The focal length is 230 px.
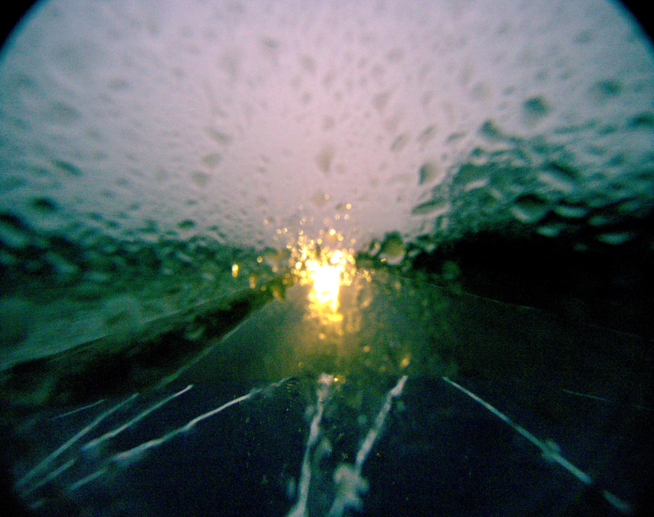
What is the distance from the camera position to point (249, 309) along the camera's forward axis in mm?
8006

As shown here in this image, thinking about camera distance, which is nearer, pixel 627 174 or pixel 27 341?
pixel 627 174

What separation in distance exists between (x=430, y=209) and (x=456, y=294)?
1814 centimetres

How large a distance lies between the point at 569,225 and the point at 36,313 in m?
39.1

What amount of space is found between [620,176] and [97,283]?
281ft

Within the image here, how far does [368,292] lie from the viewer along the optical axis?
426 inches

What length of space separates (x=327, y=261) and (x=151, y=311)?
56.5 feet

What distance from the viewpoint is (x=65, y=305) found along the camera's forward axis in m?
25.0

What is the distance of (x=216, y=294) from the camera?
30.5m

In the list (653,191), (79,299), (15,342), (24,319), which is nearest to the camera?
(653,191)

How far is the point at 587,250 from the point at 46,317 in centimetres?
3624

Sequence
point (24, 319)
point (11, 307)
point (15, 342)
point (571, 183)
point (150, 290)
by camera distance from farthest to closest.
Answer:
point (150, 290) → point (11, 307) → point (24, 319) → point (571, 183) → point (15, 342)

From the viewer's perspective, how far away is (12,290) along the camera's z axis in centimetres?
4606

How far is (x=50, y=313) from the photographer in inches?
823

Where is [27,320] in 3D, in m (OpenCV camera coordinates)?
(-23.97, 4.75, 18.32)

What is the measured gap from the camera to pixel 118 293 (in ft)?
109

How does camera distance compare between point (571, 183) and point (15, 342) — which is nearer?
point (15, 342)

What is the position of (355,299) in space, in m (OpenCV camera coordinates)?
(1.09, 1.50, 9.06)

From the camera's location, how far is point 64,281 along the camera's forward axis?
6554 centimetres

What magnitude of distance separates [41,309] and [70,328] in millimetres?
11856

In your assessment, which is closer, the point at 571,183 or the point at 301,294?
the point at 301,294

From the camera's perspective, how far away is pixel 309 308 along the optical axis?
304 inches

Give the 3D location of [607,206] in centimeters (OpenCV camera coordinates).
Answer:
(1105, -216, 910)
